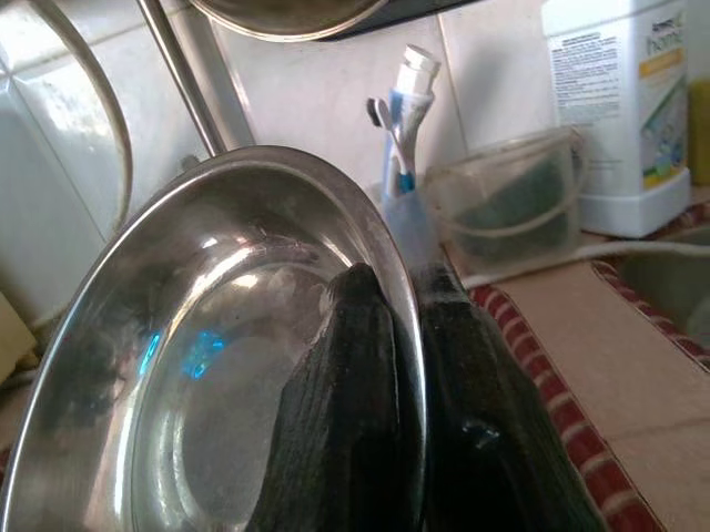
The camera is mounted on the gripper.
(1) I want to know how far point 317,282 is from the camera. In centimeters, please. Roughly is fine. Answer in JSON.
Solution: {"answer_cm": 15}
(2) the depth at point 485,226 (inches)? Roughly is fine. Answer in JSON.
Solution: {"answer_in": 13}
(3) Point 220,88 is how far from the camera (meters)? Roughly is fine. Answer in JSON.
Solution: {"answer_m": 0.40}
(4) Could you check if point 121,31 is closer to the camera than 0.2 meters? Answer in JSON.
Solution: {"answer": false}
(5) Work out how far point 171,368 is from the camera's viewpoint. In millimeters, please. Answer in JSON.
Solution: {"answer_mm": 177}
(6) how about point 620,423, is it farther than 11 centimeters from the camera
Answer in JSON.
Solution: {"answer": true}
